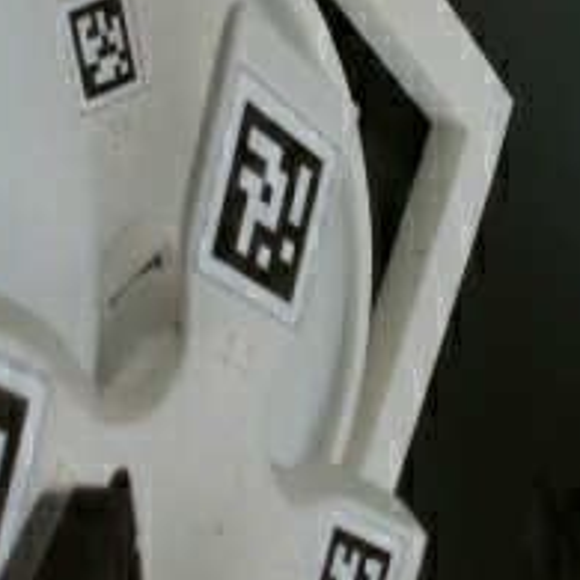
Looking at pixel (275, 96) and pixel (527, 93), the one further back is pixel (527, 93).
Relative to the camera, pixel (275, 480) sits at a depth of 4 in.
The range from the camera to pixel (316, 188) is 4 in.
